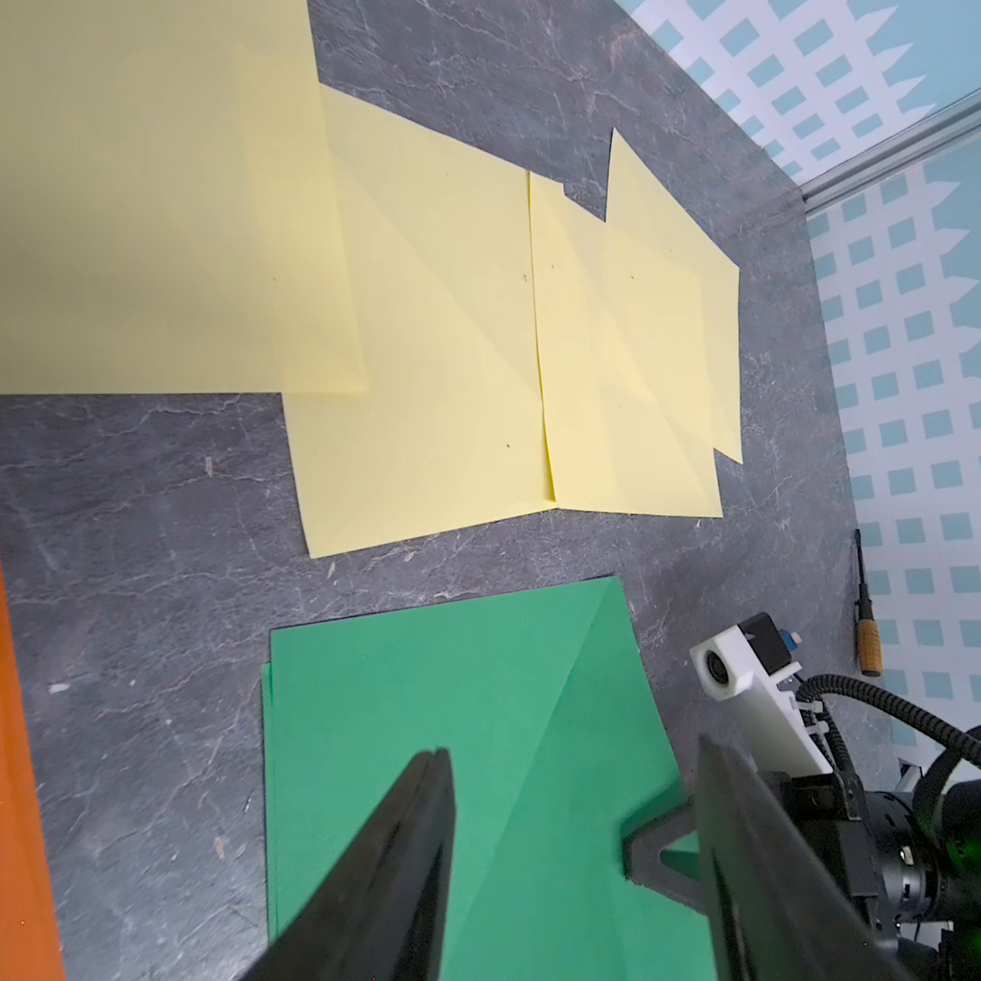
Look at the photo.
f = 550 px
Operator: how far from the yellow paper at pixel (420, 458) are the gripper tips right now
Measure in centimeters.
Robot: 17.2 centimeters.
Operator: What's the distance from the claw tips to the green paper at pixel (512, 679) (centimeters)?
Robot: 17.2 centimeters.
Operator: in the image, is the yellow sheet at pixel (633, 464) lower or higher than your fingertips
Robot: Higher.
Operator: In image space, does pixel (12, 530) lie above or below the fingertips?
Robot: Above.
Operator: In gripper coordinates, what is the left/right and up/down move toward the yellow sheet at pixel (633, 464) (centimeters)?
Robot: 4.3 centimeters right and 6.7 centimeters down.
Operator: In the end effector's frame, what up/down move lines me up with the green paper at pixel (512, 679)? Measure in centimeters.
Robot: 11.0 centimeters down.
